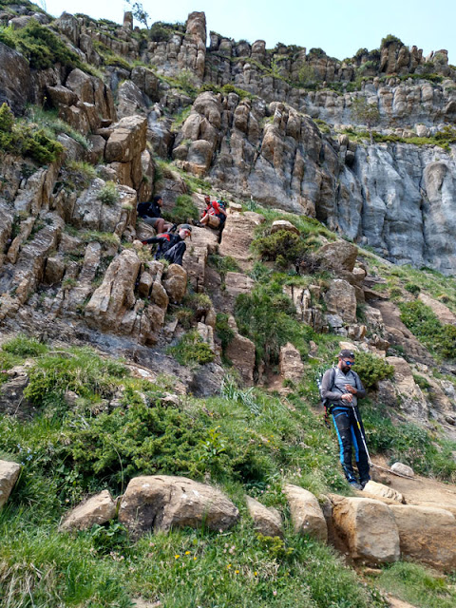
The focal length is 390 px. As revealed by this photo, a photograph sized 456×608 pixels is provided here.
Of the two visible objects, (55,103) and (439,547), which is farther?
(55,103)

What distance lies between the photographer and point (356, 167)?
35438 mm

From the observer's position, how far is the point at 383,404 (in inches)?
380

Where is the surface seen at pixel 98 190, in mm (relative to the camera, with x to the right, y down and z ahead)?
(-3591, -3144, 10766)

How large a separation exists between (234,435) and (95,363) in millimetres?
2393

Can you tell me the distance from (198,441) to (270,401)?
12.3 feet

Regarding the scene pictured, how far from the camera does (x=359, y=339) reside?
12.5 m

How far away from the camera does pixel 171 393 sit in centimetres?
595

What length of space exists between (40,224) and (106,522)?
6.84 m

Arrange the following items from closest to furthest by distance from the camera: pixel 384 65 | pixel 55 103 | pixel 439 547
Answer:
pixel 439 547 < pixel 55 103 < pixel 384 65

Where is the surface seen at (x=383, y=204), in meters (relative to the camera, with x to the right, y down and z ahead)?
(13.25, -8.47, 33.16)

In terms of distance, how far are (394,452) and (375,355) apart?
3.14 m

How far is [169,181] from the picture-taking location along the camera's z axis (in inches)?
685

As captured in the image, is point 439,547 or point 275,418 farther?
point 275,418

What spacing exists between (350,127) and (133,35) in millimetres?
24716

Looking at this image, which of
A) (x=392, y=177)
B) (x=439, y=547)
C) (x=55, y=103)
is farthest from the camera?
(x=392, y=177)

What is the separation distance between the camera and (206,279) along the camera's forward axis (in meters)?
12.4

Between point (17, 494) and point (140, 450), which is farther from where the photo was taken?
point (140, 450)

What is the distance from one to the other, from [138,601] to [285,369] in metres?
7.37

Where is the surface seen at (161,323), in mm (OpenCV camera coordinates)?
(-1497, 435, 8688)

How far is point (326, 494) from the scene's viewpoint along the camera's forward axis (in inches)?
201

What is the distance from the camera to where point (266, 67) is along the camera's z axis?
1879 inches

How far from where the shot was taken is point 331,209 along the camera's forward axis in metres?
28.9
